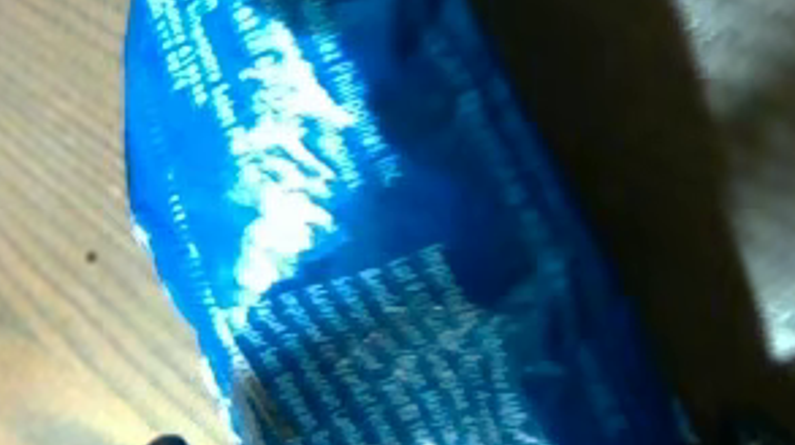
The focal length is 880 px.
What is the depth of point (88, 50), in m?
0.144
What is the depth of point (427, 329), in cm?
7.9
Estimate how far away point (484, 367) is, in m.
0.078
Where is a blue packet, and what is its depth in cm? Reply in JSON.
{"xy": [454, 416], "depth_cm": 7.9}
